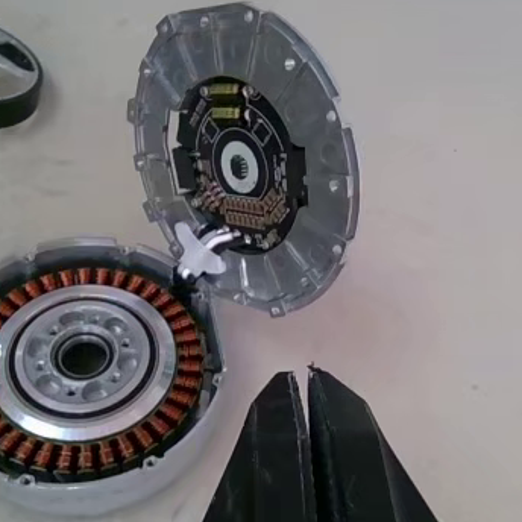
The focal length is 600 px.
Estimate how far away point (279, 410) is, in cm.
8.6
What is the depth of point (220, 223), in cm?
19.5
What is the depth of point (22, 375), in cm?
18.0
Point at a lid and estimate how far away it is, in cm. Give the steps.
Pixel: (246, 149)
Opposite edges: (222, 7), (268, 311)
Apparent size = √((268 − 222)² + (311 − 7)²) = 307 px
Real size ≈ 8.6 cm
Depth = focal length × real size / apparent size = 600 × 8.6 / 307 = 16.8 cm
